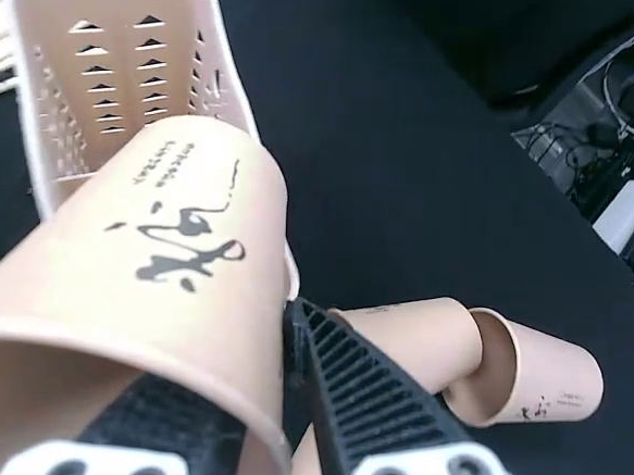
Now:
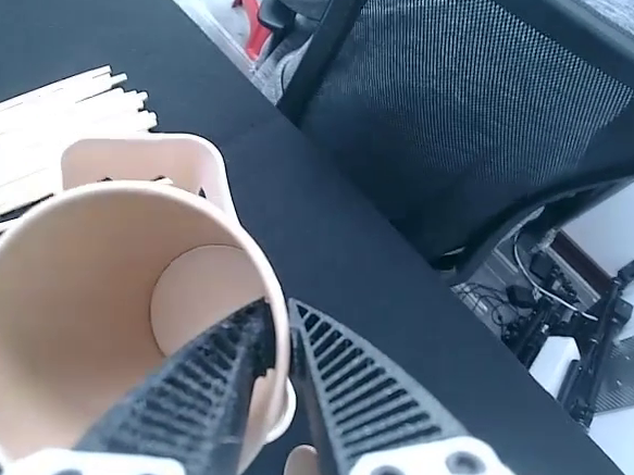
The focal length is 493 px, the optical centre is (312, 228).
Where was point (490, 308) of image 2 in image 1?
[566, 149]
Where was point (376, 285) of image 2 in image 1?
[427, 137]
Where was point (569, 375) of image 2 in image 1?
out of view
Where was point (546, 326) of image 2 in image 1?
[627, 169]
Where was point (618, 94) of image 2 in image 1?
out of view
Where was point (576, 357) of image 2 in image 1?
out of view
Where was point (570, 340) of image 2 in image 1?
out of view
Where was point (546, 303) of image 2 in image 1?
[631, 144]
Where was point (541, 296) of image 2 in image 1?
[626, 135]
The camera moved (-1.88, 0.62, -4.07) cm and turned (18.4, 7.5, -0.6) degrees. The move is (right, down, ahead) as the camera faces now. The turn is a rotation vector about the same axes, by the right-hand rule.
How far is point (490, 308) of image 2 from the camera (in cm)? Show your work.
Same point in image 1: (566, 149)
Lens distortion: small
Corrected for the turn = (566, 149) rotated by (-18.4, -7.5, 0.6) degrees = (489, 311)
Shift in y = 311 - 308 = 3 px, too small to triangulate
Depth ~ 137.4 cm
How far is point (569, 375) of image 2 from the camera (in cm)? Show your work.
Same point in image 1: out of view, so can't triangulate
Depth ~ 114.8 cm
